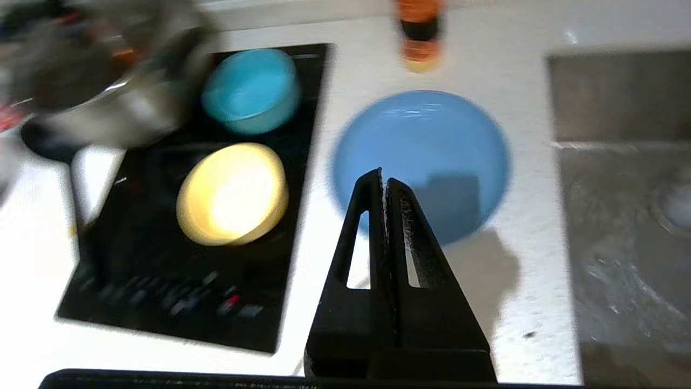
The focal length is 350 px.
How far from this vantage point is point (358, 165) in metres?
0.427

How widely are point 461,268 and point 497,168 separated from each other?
0.117 metres

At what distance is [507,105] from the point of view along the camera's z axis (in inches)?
16.63

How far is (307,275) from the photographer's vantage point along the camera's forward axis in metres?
0.396

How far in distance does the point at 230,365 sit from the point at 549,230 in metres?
0.367

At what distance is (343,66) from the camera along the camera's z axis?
494 millimetres

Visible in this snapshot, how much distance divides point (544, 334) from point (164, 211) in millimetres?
466

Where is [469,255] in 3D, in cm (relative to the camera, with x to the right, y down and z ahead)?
(12.9, 5.8, 36.8)

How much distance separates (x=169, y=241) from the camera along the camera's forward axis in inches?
17.69

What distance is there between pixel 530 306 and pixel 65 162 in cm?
66.8

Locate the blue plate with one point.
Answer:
(421, 146)

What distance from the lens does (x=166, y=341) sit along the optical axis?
40.5 cm

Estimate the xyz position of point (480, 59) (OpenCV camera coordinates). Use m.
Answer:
(0.174, -0.184, 0.455)

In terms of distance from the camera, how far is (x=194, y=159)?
1.608ft

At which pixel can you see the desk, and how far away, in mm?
(539, 281), 344 mm

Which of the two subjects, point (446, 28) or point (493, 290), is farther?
point (446, 28)

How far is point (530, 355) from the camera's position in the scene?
0.324 meters
